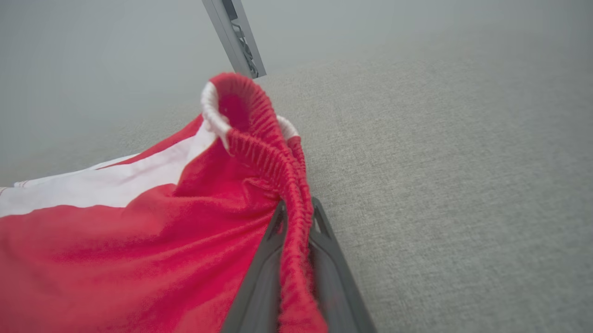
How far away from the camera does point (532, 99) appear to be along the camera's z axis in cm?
14.6

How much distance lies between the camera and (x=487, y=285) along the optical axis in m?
0.09

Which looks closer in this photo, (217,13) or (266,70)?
(217,13)

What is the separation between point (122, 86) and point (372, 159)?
664 mm

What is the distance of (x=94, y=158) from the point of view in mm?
239

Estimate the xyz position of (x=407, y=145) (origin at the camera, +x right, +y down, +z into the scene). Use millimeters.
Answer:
(70, -25, 142)

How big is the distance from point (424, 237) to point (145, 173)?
18.8 cm

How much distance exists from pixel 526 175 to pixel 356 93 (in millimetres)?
131

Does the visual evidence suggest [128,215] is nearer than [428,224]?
No

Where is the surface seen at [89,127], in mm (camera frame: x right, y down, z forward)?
(-572, -160, 613)

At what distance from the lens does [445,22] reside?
1.645 feet

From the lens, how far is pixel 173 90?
56.8cm

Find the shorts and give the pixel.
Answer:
(138, 258)

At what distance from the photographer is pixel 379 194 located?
123mm

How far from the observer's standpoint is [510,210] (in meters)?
0.10

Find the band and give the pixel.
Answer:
[260, 152]

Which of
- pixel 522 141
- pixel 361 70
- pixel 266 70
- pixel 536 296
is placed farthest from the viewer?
pixel 266 70

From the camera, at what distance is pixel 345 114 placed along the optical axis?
0.585 ft

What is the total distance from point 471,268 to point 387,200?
1.80 inches
